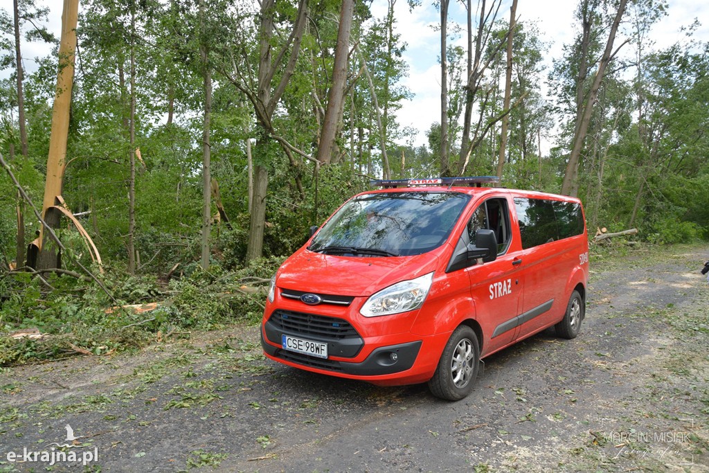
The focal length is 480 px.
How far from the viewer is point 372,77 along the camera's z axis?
29531 mm

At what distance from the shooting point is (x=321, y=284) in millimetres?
4230

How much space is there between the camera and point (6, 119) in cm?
1168

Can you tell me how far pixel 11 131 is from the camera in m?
10.9

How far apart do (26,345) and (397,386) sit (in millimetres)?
4735

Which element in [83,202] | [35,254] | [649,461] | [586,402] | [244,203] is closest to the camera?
[649,461]

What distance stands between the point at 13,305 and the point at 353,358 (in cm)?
802

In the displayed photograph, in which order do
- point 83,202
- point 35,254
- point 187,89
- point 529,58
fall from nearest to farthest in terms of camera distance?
point 35,254 < point 187,89 < point 83,202 < point 529,58

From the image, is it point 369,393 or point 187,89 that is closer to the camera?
point 369,393

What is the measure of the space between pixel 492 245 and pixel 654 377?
2.52m

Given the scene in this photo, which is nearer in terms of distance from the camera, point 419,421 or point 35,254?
point 419,421

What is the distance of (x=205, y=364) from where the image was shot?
546cm

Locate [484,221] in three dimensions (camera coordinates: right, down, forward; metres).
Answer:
(1.39, -0.16, 5.11)

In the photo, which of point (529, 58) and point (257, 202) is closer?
point (257, 202)

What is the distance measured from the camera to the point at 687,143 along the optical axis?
93.2ft

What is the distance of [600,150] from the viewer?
33438 millimetres

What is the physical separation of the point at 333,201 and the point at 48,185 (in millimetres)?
8021

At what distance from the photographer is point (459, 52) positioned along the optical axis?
37750 millimetres

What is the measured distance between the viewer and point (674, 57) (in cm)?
2962

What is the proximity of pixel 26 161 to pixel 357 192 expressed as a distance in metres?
11.5

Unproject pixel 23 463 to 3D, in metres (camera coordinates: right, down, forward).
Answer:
(-2.23, 1.54, 3.23)

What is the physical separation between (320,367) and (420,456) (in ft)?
3.84

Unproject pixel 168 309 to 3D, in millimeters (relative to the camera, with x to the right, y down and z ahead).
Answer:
(-3004, 1186, 7730)
